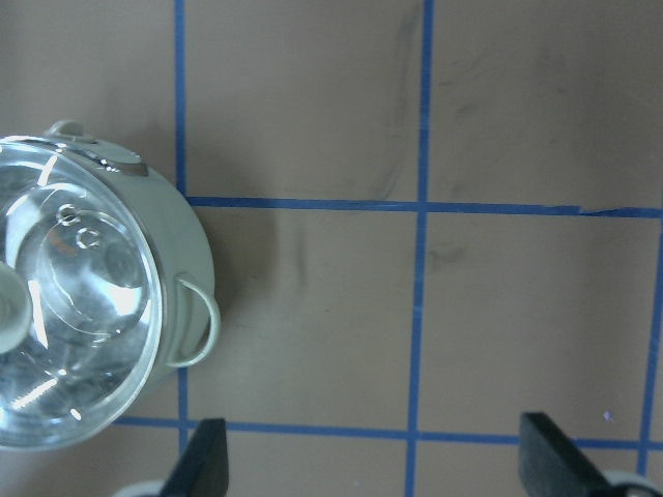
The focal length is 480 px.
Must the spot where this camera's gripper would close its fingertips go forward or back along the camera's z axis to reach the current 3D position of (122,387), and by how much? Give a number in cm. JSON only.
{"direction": "forward", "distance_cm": 21.0}

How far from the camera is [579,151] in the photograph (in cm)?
46.4

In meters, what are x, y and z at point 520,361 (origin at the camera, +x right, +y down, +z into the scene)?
(0.187, 0.119, 0.488)

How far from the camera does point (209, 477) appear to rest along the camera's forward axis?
0.12 m

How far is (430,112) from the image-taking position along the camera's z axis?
0.47m

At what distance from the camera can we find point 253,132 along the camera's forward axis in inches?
18.81

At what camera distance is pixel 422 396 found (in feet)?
1.63

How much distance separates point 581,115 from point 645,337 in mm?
231

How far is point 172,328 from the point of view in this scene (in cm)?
37.3

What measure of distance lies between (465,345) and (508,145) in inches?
8.04

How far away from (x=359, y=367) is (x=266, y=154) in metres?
0.24

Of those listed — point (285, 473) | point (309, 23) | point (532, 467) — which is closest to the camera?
point (532, 467)

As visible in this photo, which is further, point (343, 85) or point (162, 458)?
point (162, 458)

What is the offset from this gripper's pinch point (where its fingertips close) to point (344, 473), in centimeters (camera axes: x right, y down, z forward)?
(-0.4, 18.4, 35.2)

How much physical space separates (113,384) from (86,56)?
0.32m

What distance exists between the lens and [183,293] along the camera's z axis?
0.38 metres

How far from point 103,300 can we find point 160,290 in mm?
115

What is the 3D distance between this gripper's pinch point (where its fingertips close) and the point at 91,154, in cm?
32.4

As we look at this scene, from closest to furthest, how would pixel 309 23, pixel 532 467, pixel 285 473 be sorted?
pixel 532 467 < pixel 309 23 < pixel 285 473

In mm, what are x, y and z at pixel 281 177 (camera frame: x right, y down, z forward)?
(-57, -68, 481)

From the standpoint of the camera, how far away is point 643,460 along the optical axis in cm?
49.3

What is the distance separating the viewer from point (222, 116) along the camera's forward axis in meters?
0.48

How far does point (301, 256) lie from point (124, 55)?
0.27m

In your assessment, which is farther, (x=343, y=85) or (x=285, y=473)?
(x=285, y=473)

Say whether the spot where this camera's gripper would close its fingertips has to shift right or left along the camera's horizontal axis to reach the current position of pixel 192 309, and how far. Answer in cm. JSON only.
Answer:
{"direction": "left", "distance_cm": 13.2}

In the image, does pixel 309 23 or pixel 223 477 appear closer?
pixel 223 477

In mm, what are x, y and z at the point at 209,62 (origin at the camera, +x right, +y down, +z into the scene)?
(-126, -181, 472)
